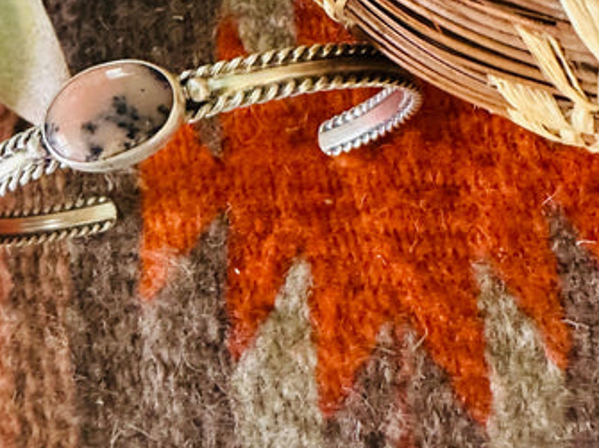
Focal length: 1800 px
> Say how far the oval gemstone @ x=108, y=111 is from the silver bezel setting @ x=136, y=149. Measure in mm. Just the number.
6
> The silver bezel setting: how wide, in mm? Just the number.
17
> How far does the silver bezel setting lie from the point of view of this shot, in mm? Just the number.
214
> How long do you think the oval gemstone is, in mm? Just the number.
16
